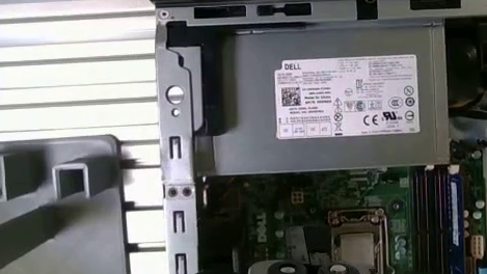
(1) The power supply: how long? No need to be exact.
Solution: I make the power supply about 5 in.
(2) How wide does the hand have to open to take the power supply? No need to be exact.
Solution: Maybe 3 in.
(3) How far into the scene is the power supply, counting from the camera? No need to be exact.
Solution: 9 in.
